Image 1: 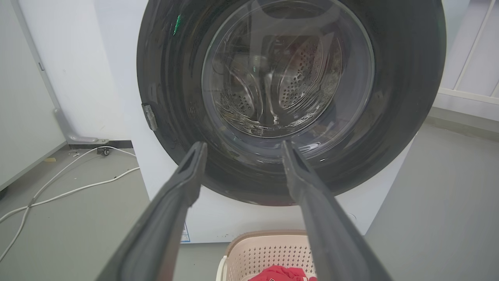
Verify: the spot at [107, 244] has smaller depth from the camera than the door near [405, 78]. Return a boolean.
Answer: False
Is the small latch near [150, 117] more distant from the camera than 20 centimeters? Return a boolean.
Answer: True
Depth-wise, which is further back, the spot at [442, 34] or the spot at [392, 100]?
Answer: The spot at [392, 100]
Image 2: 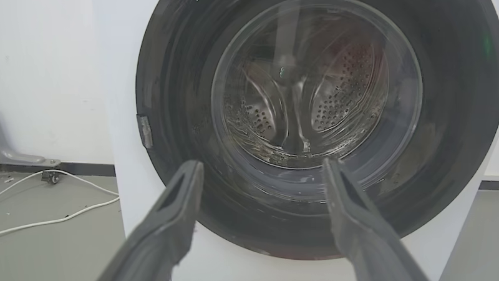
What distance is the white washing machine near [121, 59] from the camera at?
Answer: ~43.5 centimeters
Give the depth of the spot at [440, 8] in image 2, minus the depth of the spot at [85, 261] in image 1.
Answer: -19.2 centimeters
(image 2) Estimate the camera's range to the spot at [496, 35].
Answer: ~35.0 centimeters
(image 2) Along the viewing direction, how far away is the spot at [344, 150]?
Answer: ~52.5 centimeters
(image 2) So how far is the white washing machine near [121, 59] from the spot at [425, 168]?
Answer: ~46.5 centimeters
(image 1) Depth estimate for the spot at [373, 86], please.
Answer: ~33.2 centimeters
